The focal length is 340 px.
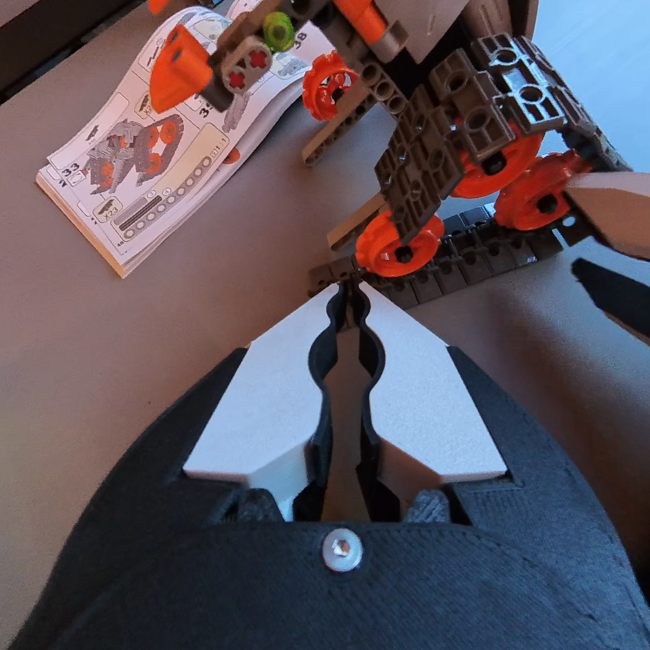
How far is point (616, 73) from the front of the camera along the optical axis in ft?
0.57

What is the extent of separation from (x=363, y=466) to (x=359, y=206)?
5.33 inches

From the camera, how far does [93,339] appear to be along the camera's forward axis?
0.667ft

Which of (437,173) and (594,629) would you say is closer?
(594,629)

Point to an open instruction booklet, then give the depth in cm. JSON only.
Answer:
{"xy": [159, 156], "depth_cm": 23.3}

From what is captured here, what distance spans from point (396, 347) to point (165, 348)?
0.466 feet

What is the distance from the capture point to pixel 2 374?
211mm

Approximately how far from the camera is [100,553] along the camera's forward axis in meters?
0.06

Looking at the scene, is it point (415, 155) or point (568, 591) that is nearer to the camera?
point (568, 591)

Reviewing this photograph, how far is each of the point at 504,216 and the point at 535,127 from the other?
0.07m

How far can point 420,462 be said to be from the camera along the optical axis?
0.07 metres

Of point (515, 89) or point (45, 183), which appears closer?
point (515, 89)

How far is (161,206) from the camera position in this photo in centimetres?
22.1

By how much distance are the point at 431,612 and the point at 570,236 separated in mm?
164

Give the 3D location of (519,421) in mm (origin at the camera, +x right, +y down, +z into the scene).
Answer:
(43, 21, 71)

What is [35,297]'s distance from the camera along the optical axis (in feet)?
0.73

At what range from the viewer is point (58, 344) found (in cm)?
20.8

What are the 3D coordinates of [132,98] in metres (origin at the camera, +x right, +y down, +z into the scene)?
(-0.135, -0.163, 0.250)

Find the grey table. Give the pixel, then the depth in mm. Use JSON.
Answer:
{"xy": [80, 347], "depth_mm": 203}
